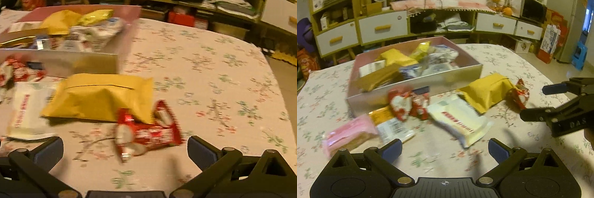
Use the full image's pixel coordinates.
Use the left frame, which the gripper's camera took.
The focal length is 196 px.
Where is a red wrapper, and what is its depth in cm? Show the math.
Location: (148, 131)
Edges: (113, 137), (175, 119)
Apparent size = sqrt((175 - 113)^2 + (137 - 119)^2) = 65 px
Actual size: about 6.2 cm
Distance from the camera = focal length * actual size / apparent size = 196 * 6.2 / 65 = 18.7 cm
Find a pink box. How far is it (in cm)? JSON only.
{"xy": [64, 60], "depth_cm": 25.0}
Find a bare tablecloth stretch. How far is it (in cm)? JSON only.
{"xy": [205, 60], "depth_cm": 31.1}
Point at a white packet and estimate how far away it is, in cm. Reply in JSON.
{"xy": [27, 111], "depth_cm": 20.6}
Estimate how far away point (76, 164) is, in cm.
17.8
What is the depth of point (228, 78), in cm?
27.6
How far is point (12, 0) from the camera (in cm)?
138.0
